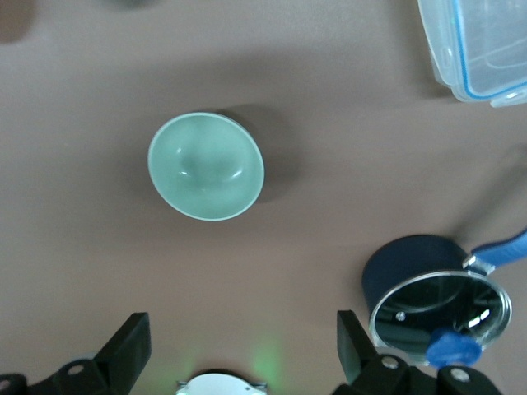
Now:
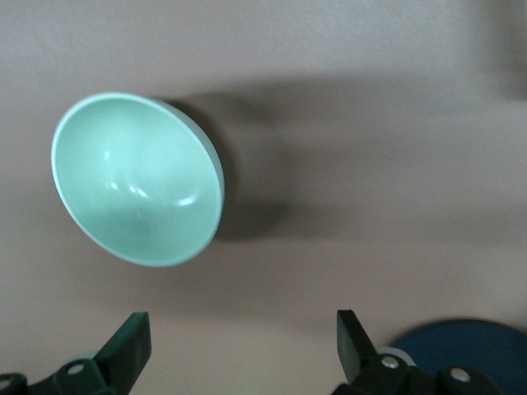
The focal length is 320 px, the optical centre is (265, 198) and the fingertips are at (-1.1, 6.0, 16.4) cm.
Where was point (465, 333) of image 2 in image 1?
[417, 244]
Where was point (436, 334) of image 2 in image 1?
[398, 247]
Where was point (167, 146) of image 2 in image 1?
[216, 141]
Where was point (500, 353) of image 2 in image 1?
[437, 252]
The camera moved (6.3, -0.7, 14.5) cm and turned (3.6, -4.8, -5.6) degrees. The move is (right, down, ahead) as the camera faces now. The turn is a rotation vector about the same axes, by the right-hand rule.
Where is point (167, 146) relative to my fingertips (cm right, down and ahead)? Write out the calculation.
Same point in image 1: (216, 141)
Lens distortion: small
With the camera's turn undone = (216, 141) rotated by (-3.6, 4.8, 5.6) degrees = (248, 159)
Disparity in x = 248 − 167 = 81 px
Pixels from centre = 248 − 265 = -17 px
Depth = (focal length × move right − pixels from centre × move ahead) ÷ disparity = (320 × 6.3 − (-17) × 14.5) ÷ 81 = (2016 − (-246.5)) ÷ 81 = 2262.5 ÷ 81 = 27.9 cm
Right of the camera = (x − centre x) × depth ÷ focal length = (167 − 265) × 27.9 ÷ 320 = -8.5 cm
Down from the camera = (y − centre y) × depth ÷ focal length = (146 − 198) × 27.9 ÷ 320 = -4.5 cm
From the fingertips = (right, down, depth) − fingertips = (-8.5, -4.5, 27.9) − (-1.1, 6.0, 16.4) = (-7.4, -10.5, 11.5) cm
Would the fingertips close on that exact spot? no
